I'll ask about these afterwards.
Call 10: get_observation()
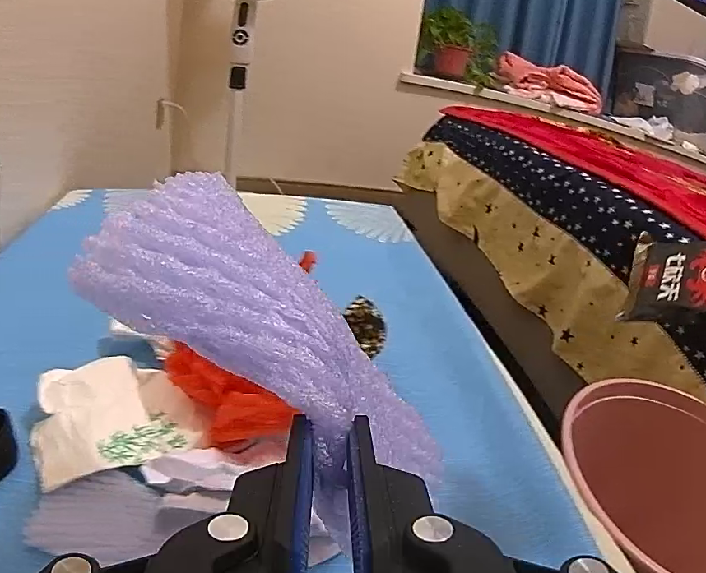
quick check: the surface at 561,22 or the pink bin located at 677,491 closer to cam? pink bin located at 677,491
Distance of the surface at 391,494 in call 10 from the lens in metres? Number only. 0.09
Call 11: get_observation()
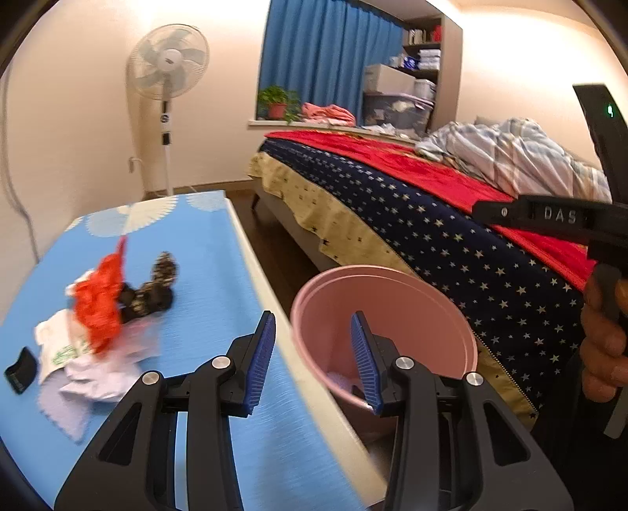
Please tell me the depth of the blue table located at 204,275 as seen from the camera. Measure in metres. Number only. 0.30
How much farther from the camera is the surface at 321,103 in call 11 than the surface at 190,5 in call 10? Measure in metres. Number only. 0.70
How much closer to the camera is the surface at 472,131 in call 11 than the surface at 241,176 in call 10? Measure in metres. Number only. 0.99
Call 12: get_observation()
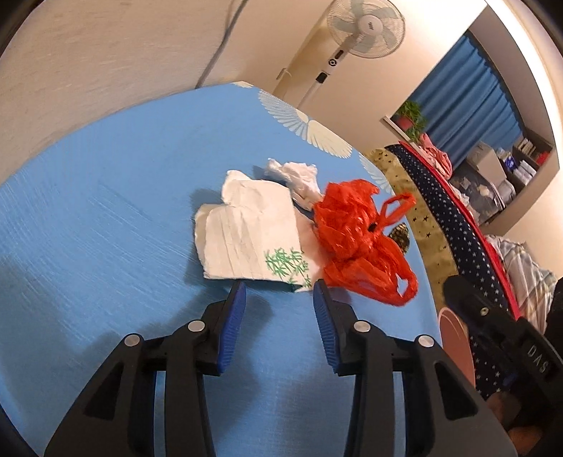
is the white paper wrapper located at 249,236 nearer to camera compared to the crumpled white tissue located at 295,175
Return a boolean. true
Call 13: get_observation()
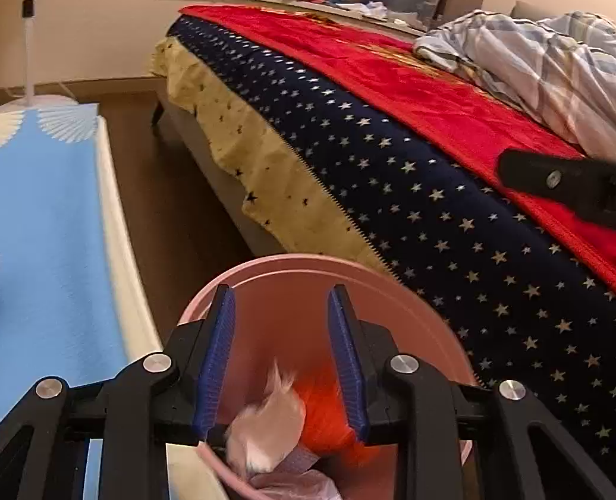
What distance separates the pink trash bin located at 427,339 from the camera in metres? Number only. 0.33
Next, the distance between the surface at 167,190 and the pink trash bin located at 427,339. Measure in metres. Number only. 0.85
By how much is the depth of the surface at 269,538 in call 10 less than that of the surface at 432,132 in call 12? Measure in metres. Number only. 1.70
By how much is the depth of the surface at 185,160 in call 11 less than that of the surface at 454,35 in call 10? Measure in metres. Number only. 0.43
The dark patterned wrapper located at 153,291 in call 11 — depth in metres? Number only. 0.22
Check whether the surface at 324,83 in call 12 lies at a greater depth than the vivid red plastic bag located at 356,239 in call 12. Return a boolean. true
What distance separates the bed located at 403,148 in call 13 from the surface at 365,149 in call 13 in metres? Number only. 0.04
